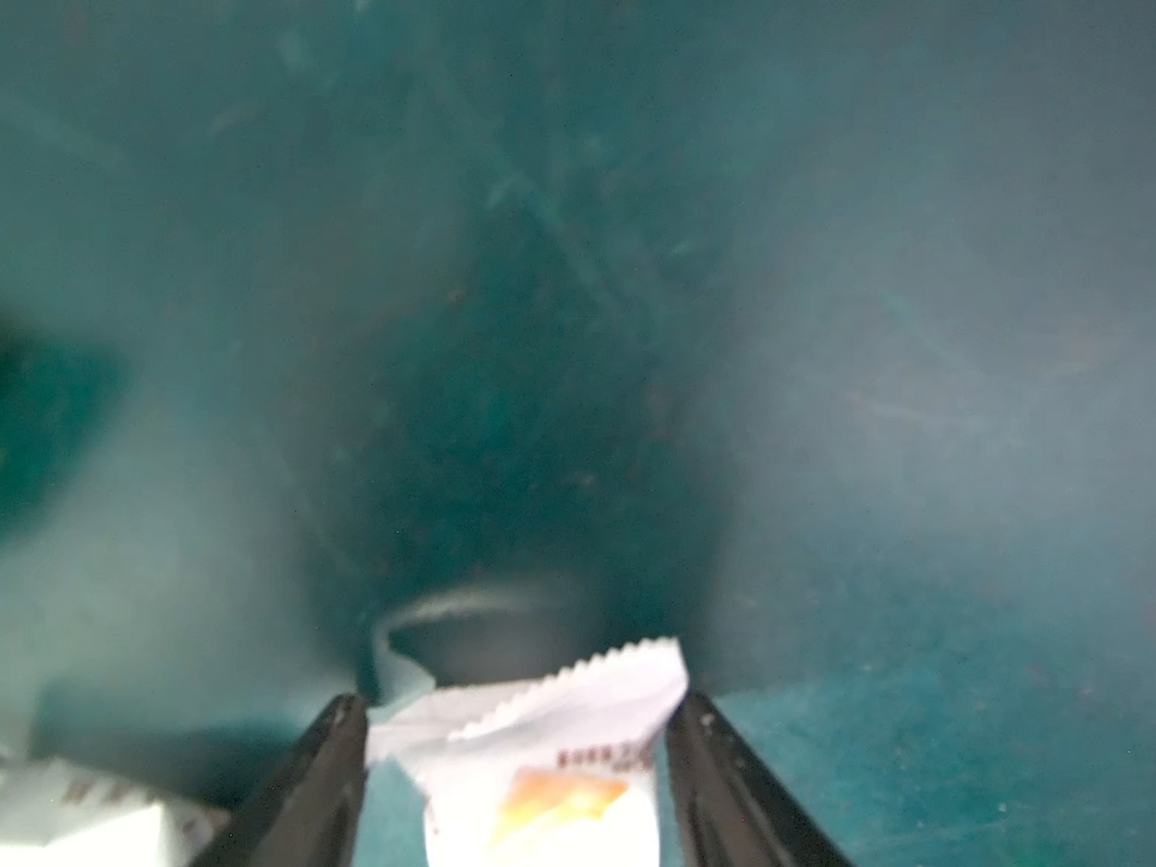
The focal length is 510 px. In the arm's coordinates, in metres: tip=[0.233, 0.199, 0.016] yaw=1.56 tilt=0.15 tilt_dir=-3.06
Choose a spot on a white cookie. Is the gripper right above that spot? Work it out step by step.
White cookie: pixel (552, 783)
Spot straight below the gripper: (507, 730)
Error right in the image ≈ 0.007 m
Error up in the image ≈ -0.001 m
Image right, in the arm's axes = (cos(yaw), sin(yaw)) = (cos(1.56), sin(1.56)) = (0.011, 1.000)
Image up, in the arm's axes = (-sin(yaw), cos(yaw)) = (-1.000, 0.011)
Move = error right × image right + error up × image up = 0.007 × (0.011, 1.000) + (-0.001) × (-1.000, 0.011) = (0.001, 0.007) m
Goal = tip + move = (0.233, 0.199) + (0.001, 0.007) = (0.234, 0.206) m
Distance to move = √(0.001² + 0.007²) = 0.007 m
Lined up (within 0.02 m)? 0.007 < 0.02, so yes
